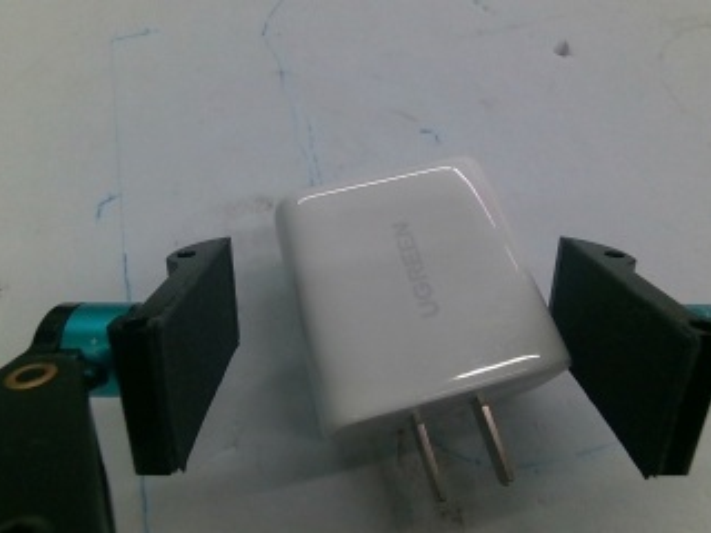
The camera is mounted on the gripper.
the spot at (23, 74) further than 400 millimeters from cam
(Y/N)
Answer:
N.
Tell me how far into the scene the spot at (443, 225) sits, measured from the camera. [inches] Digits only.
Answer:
3.8
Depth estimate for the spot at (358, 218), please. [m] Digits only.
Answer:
0.097
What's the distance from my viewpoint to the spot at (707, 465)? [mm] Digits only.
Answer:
102
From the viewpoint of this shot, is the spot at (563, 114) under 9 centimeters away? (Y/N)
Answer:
N.
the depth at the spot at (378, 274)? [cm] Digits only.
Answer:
9.1
